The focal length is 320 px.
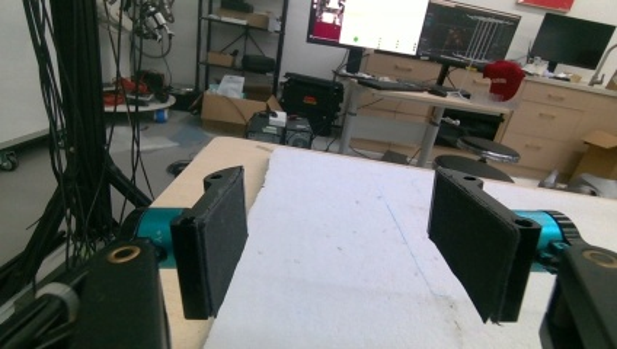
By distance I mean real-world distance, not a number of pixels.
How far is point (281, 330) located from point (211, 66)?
3.106m

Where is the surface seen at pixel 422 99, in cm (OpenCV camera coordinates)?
(54.0, -34.5, 146.8)

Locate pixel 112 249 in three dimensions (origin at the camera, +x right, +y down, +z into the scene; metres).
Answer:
(-0.042, 0.017, 0.068)

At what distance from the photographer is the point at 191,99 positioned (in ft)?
9.344

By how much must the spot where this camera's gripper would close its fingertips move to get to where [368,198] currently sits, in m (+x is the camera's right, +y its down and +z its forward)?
(0.057, 0.021, 0.231)

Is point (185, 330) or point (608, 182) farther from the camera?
point (608, 182)

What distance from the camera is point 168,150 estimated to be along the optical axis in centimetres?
200.9

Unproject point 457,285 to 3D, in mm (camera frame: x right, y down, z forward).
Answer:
(109, 81, 227)

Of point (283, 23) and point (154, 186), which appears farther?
point (283, 23)

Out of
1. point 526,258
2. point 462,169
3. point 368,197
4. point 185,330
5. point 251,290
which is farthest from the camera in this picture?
point 462,169

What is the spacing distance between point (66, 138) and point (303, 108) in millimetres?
1777

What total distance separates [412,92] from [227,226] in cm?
164.6

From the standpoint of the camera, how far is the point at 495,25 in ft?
5.449

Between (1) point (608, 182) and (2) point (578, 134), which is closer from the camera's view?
(1) point (608, 182)

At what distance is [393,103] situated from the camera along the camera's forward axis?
99.28 inches

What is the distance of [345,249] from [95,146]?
1033mm

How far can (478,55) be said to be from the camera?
1.747m

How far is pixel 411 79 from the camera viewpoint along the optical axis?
2.459 m

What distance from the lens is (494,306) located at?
0.078 metres

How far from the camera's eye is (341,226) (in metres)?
0.277

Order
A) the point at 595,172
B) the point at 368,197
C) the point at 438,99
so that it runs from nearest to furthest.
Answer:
the point at 368,197 → the point at 438,99 → the point at 595,172

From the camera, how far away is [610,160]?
244.9cm

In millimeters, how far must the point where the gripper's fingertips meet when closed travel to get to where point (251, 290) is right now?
107

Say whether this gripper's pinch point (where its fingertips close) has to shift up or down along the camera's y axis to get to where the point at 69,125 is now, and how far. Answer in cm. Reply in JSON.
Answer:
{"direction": "up", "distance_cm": 15.0}

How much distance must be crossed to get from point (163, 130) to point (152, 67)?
0.941m

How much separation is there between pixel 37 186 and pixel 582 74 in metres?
4.012

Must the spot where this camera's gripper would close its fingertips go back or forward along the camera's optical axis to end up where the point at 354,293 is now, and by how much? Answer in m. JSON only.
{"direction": "forward", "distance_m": 0.089}
